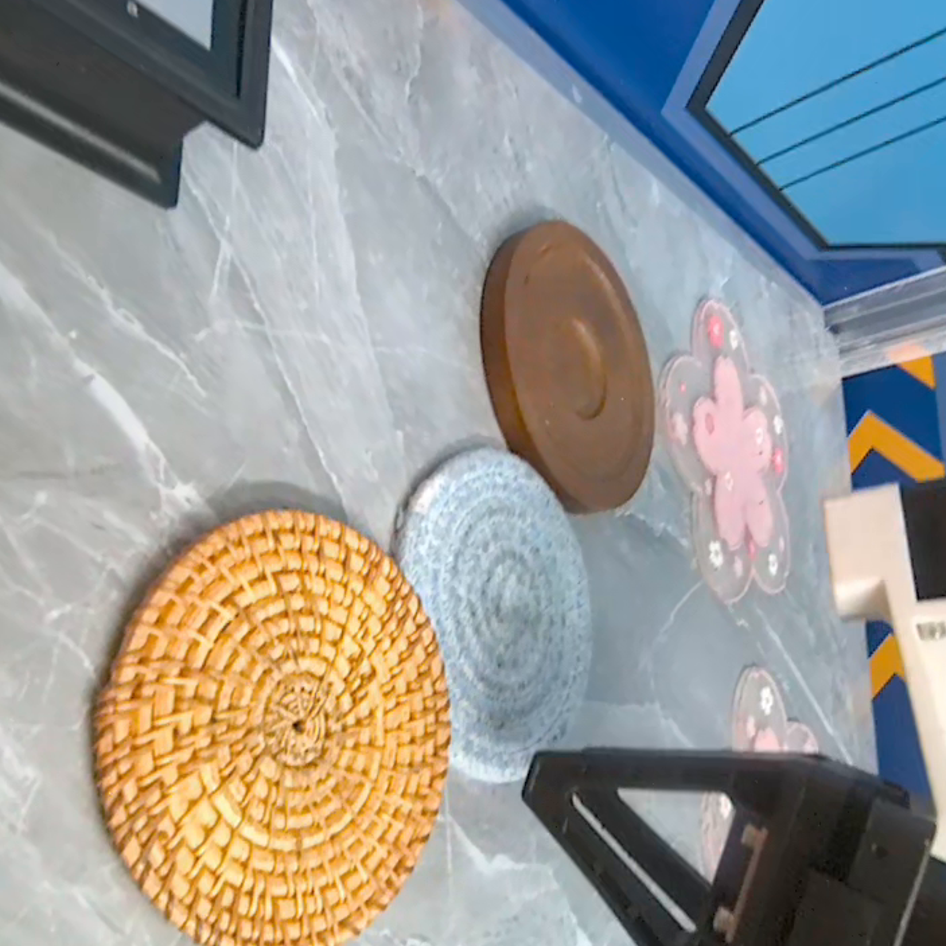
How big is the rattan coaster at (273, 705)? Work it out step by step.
Real size: about 10.6 cm
Edge pixels: (195, 940), (357, 533)
Size in the image = sqrt((357 - 195)^2 + (940 - 533)^2) = 438 px
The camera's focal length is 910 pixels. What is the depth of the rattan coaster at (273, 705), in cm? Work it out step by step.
Distance from the camera = focal length * real size / size in the image = 910 * 10.6 / 438 = 22.0 cm
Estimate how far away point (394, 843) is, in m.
0.256
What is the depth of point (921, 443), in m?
0.691
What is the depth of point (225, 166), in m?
0.248
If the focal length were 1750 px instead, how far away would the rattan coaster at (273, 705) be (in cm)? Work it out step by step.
Distance from the camera = focal length * real size / size in the image = 1750 * 10.6 / 438 = 42.4 cm
